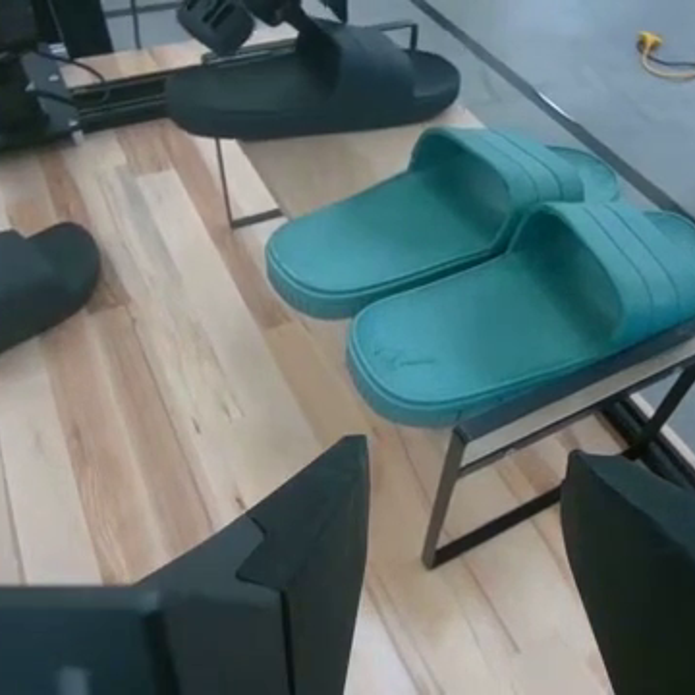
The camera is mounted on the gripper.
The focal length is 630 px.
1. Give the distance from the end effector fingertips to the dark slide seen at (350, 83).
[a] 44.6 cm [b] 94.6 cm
[a]
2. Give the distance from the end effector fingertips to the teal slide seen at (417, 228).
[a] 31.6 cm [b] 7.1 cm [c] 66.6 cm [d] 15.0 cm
[a]
